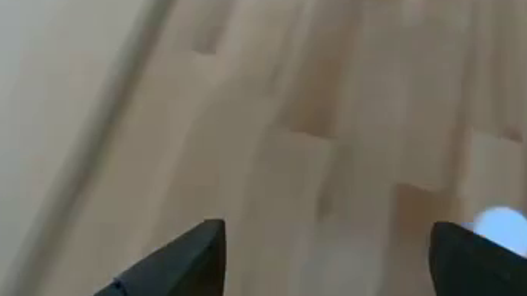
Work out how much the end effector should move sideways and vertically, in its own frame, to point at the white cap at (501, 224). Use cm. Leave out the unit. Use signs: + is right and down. (+8.8, +5.3)
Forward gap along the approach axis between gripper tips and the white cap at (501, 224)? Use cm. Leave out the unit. 11.3
